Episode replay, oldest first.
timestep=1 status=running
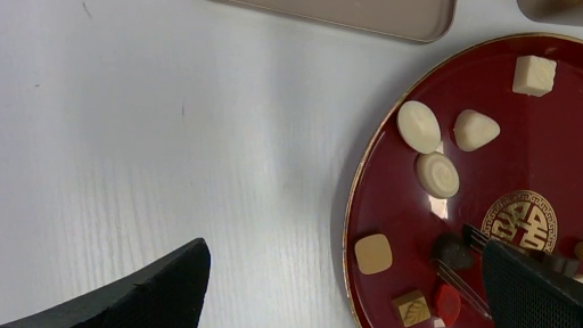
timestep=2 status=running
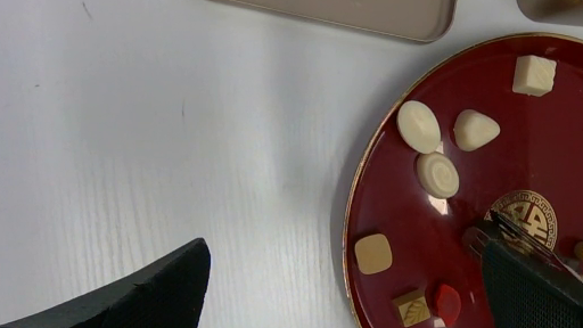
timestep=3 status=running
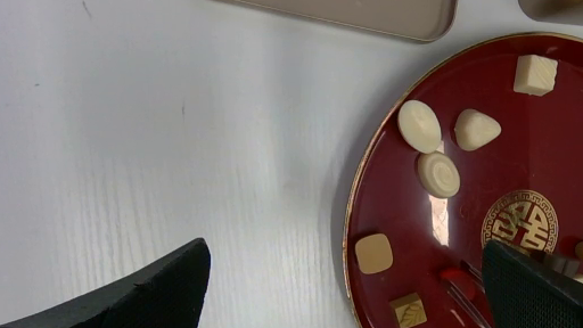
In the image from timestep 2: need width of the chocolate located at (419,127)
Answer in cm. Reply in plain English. It's about 2.9 centimeters across.
